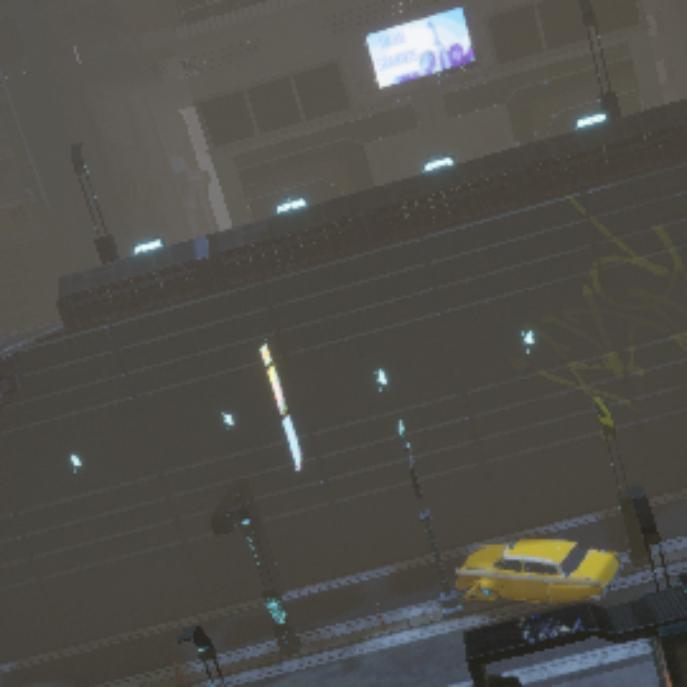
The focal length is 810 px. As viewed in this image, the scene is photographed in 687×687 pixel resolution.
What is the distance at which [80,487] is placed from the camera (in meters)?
32.5

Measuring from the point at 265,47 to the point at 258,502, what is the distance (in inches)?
961

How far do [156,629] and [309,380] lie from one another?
11.7 metres

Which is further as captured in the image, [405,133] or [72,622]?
[405,133]

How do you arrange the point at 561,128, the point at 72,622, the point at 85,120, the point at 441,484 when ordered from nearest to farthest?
the point at 441,484 → the point at 72,622 → the point at 561,128 → the point at 85,120

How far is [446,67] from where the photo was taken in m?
42.1

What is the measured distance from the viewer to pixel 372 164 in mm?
43638

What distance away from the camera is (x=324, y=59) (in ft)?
140

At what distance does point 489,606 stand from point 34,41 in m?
36.8

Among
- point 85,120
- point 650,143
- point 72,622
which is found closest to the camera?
point 650,143

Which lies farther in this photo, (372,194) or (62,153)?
(62,153)

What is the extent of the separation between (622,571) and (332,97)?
29.2 metres

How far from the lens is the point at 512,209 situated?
2912 cm

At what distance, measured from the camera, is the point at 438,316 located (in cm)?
2973

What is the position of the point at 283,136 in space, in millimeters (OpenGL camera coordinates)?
(-3019, 11126, -43769)

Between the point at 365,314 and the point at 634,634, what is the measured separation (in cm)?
1570

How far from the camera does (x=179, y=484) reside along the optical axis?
105 ft

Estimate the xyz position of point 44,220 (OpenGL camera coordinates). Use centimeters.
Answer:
(-1589, 670, -4532)

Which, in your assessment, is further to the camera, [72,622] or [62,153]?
[62,153]

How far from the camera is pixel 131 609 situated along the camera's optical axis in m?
33.4

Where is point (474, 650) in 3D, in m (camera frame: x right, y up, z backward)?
(2.95, -6.74, -17.86)

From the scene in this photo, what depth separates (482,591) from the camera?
84.1ft

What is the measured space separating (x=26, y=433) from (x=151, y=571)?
7160mm
